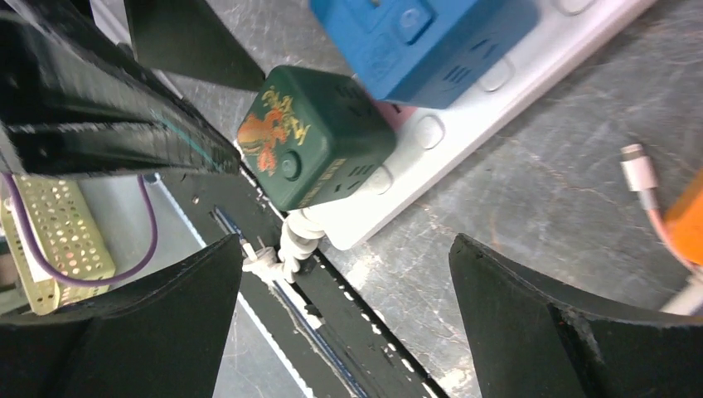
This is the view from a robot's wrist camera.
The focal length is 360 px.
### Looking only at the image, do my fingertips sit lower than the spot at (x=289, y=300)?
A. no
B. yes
A

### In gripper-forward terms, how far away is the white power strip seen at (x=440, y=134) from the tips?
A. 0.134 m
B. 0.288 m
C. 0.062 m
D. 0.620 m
C

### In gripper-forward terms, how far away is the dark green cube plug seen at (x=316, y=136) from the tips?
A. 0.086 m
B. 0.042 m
B

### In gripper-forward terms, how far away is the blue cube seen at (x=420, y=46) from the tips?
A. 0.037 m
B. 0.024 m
A

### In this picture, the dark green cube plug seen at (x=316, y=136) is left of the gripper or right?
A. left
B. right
A

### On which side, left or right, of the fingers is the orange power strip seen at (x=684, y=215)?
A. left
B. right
B

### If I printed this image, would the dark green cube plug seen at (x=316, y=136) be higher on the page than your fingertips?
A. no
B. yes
B

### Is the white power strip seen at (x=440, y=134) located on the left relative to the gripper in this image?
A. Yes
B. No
B

